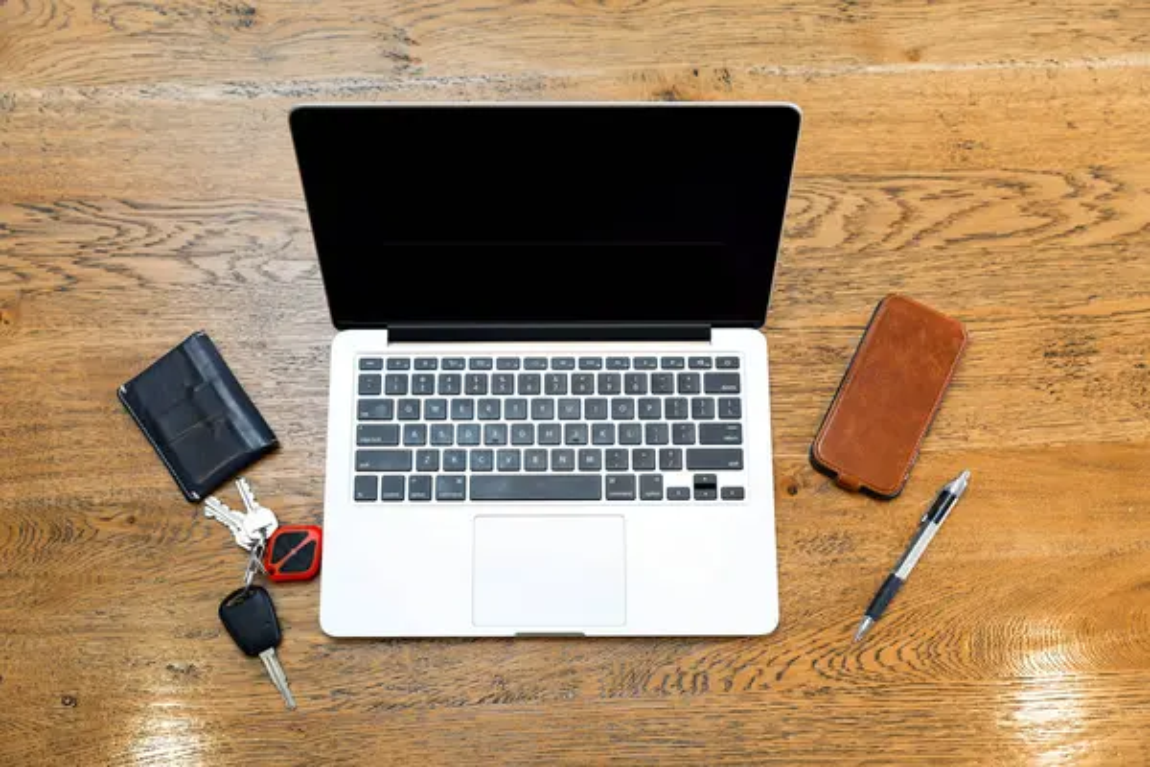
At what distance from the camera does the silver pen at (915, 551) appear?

105.7 cm

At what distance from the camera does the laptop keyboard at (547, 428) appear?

106.4 cm

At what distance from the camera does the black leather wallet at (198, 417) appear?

107.5 cm

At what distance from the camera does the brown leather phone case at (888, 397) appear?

107.6 cm

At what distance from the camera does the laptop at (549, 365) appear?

107.5 cm

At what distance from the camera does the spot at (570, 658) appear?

104.7 cm

